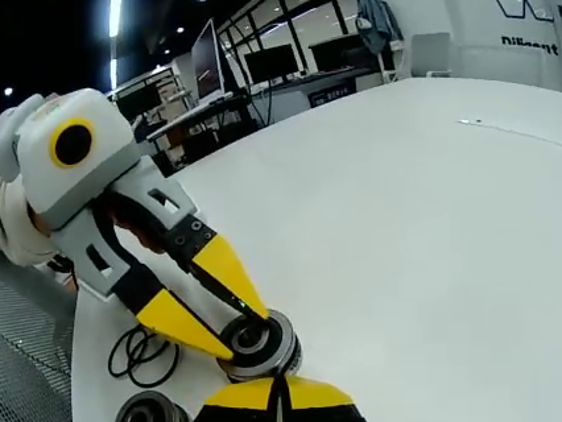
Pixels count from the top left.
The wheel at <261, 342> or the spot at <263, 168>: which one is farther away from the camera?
spot at <263, 168>
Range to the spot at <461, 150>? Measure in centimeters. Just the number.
27.2
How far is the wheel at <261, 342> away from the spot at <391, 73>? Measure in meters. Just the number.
2.589
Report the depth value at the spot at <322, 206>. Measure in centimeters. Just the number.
25.5
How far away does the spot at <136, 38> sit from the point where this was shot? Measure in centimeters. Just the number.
352.4
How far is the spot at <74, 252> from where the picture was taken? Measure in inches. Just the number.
5.0
